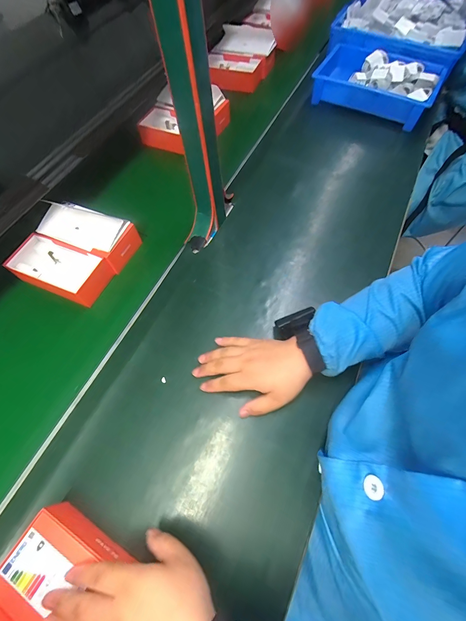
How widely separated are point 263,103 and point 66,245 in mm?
974

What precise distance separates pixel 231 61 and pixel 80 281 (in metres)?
0.891

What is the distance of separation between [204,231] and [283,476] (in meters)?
0.466

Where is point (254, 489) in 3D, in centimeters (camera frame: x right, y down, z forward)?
(3.0, 25.7, 40.3)

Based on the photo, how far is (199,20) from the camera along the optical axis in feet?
1.084

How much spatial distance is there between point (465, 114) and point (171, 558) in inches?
51.90

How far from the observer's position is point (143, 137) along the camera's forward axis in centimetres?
76.9

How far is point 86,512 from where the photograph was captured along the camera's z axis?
0.394 metres

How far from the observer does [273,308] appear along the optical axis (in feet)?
1.725

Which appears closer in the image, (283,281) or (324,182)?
(283,281)

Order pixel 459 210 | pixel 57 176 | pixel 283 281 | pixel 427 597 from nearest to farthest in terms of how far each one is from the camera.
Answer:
pixel 427 597
pixel 283 281
pixel 57 176
pixel 459 210

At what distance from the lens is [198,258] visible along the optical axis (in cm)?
58.4

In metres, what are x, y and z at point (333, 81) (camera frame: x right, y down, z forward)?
(0.278, -0.632, 0.777)

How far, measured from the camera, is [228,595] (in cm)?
34.1

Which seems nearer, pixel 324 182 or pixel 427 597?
pixel 427 597

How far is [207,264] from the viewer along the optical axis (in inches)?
22.71

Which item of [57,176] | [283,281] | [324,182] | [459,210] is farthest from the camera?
[459,210]

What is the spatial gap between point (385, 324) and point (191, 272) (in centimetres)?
35.8

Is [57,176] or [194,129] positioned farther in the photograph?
[57,176]

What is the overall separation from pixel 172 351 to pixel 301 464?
269 mm

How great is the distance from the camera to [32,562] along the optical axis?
32.6 cm

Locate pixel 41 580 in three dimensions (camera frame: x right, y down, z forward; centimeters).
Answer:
(-21.6, 30.6, 31.9)

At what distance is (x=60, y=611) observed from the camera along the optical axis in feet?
0.980
